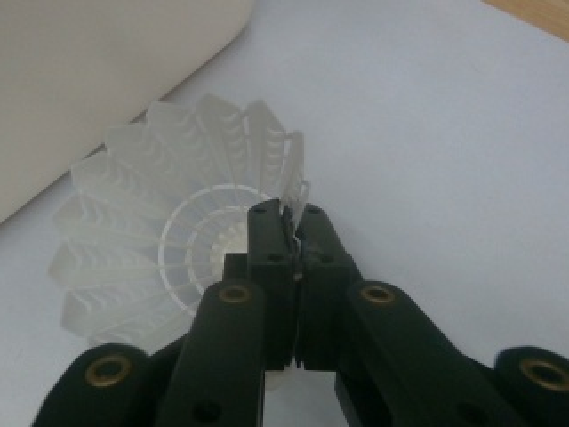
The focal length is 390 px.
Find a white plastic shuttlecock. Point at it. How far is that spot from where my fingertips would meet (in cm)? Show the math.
Where the fingertips would meet: at (275, 235), depth ≈ 11.2 cm
White plastic shuttlecock: at (191, 164), depth ≈ 15.1 cm
Forward = object depth - fingertip depth = 15.1 - 11.2 = 3.9 cm
Right of the fingertips ≈ -3.0 cm
Down from the fingertips ≈ -2.5 cm
Total distance = √(forward² + right² + down²) = √(3.9² + (-3.0)² + (-2.5)²) = 5.5 cm
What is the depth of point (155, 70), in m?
0.160
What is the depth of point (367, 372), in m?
0.065
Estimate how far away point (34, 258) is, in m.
0.154
